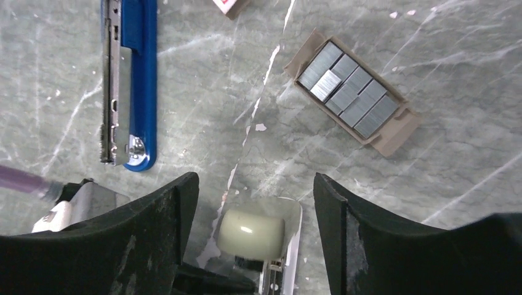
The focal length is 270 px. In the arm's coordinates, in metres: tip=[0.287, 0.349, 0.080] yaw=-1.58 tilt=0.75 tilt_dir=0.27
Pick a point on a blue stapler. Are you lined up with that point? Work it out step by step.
Blue stapler: pixel (129, 16)
Spot straight below the gripper: (280, 156)
Error right in the image ≈ -0.110 m
Error up in the image ≈ 0.107 m
Image right, in the arm's axes = (cos(yaw), sin(yaw)) = (cos(-1.58), sin(-1.58)) = (-0.009, -1.000)
Image up, in the arm's axes = (-sin(yaw), cos(yaw)) = (1.000, -0.009)
Move = error right * image right + error up * image up = -0.110 * (-0.009, -1.000) + 0.107 * (1.000, -0.009) = (0.108, 0.109) m
New position = tip + move = (0.287, 0.349) + (0.108, 0.109) = (0.395, 0.458) m
Length of the move = sqrt(0.108^2 + 0.109^2) = 0.153 m
Lined up (within 0.02 m)? 0.153 >= 0.02, so no
